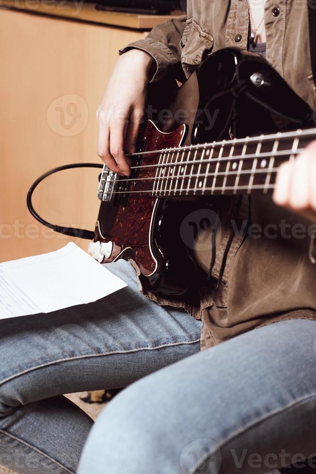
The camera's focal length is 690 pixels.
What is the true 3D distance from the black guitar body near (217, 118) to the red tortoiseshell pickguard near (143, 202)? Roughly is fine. Approximately 18 cm.
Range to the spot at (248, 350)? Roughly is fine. The camera is 77 cm from the spot at (248, 350).
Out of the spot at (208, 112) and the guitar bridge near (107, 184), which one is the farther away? the guitar bridge near (107, 184)
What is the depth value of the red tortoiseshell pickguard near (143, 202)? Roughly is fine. About 100 cm.
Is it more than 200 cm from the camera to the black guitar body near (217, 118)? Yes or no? No
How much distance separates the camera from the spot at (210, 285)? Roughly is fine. Somewhere near 92 cm.
